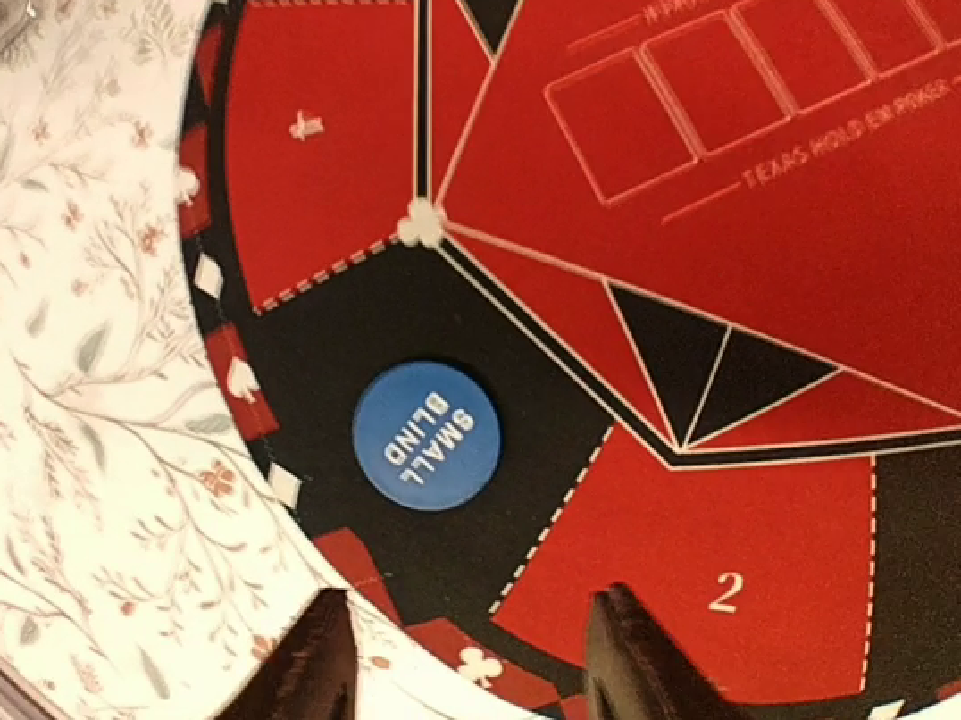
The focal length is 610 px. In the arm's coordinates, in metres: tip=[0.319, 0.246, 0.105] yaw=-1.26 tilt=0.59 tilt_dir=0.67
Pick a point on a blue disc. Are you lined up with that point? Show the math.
Blue disc: pixel (411, 433)
Going straight down, the gripper lands at: (539, 499)
Gap right in the image: about -0.040 m
Gap up in the image: about 0.021 m
Image right, in the arm's axes = (cos(yaw), sin(yaw)) = (cos(-1.26), sin(-1.26)) = (0.306, -0.952)
Image up, in the arm's axes = (-sin(yaw), cos(yaw)) = (0.952, 0.306)
Move = gap right * image right + gap up * image up = -0.040 * (0.306, -0.952) + 0.021 * (0.952, 0.306) = (0.008, 0.045) m
Target = tip + move = (0.319, 0.246) + (0.008, 0.045) = (0.327, 0.291) m
Length of the move = sqrt(0.008^2 + 0.045^2) = 0.046 m
Lined up (within 0.02 m)? 0.046 >= 0.02, so no
